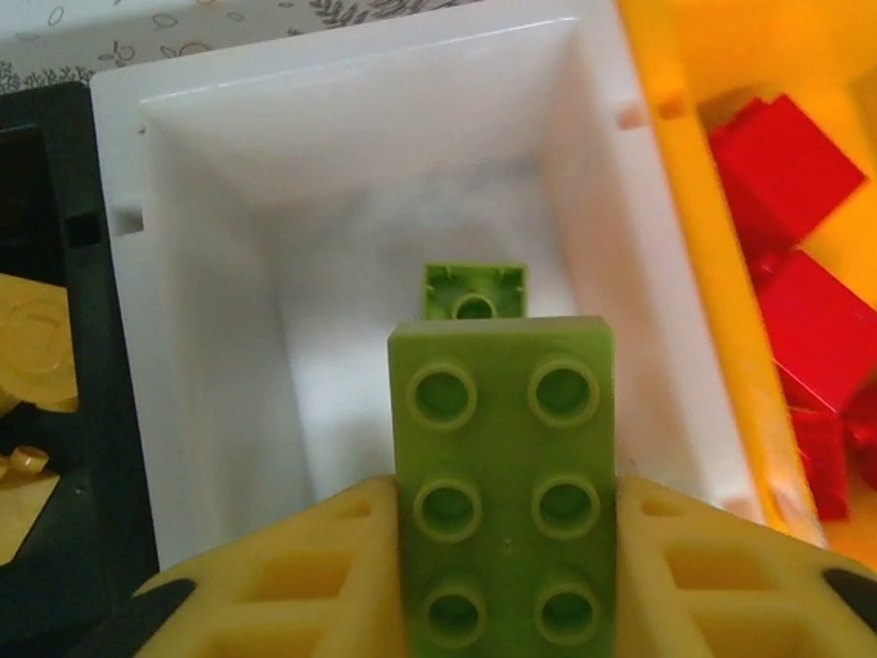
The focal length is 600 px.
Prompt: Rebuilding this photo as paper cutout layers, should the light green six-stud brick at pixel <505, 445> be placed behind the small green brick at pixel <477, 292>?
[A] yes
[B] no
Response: [B]

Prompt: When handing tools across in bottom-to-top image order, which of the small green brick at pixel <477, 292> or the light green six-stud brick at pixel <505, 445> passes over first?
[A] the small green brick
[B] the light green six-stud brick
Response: [B]

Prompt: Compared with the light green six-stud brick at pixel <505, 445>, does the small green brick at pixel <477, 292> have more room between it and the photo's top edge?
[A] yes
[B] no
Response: [B]

